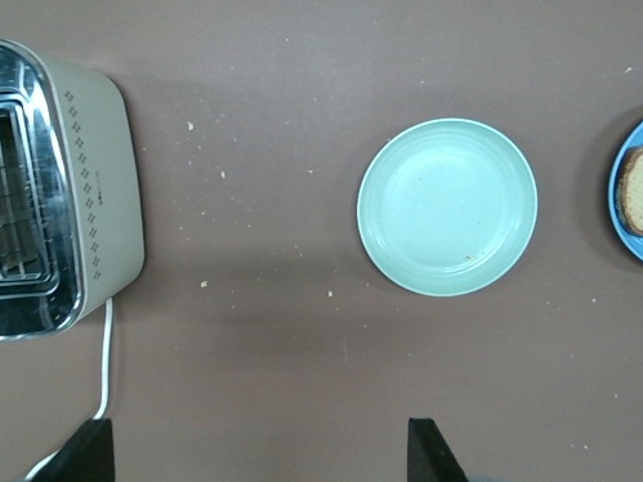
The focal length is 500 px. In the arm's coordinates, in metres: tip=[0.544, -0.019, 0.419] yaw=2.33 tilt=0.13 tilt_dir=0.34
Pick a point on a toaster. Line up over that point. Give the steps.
Toaster: pixel (34, 121)
Where the gripper would land: (304, 217)
Offset right in the image ≈ -0.206 m
Offset up in the image ≈ 0.111 m
Image right, in the arm's axes = (cos(yaw), sin(yaw)) = (cos(2.33), sin(2.33)) = (-0.688, 0.725)
Image up, in the arm's axes = (-sin(yaw), cos(yaw)) = (-0.725, -0.688)
Move = offset right * image right + offset up * image up = -0.206 * (-0.688, 0.725) + 0.111 * (-0.725, -0.688) = (0.061, -0.226) m
Target = tip + move = (0.544, -0.019) + (0.061, -0.226) = (0.605, -0.245) m
Distance to move = sqrt(0.061^2 + (-0.226)^2) = 0.234 m
Lined up already (within 0.02 m)? 0.234 >= 0.02, so no
